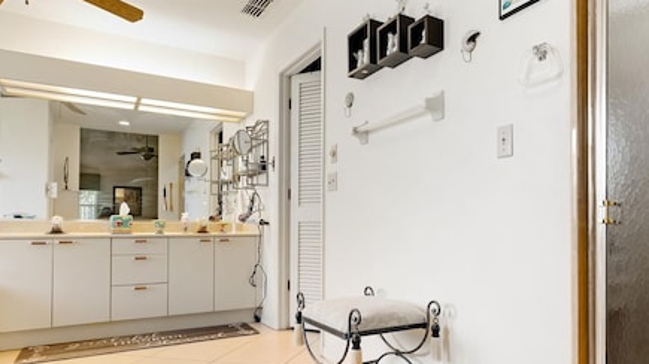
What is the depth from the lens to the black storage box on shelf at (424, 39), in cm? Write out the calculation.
Edge pixels: (426, 14), (426, 58)
True size parallel to the image plane ≈ 18.8 cm
Apparent size = 58 − 14 = 44 px
Focal length ≈ 450 px
Distance = focal length × true size / apparent size = 450 × 18.8 / 44 = 192.3 cm
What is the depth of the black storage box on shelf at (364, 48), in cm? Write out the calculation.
Edge pixels: (365, 19), (363, 79)
True size parallel to the image plane ≈ 31.8 cm
Apparent size = √((365 − 363)² + (79 − 19)²) = 60 px
Distance = focal length × true size / apparent size = 450 × 31.8 / 60 = 238.5 cm
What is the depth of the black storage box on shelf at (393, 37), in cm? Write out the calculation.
Edge pixels: (397, 13), (394, 67)
True size parallel to the image plane ≈ 25.5 cm
Apparent size = √((397 − 394)² + (67 − 13)²) = 54 px
Distance = focal length × true size / apparent size = 450 × 25.5 / 54 = 212.5 cm
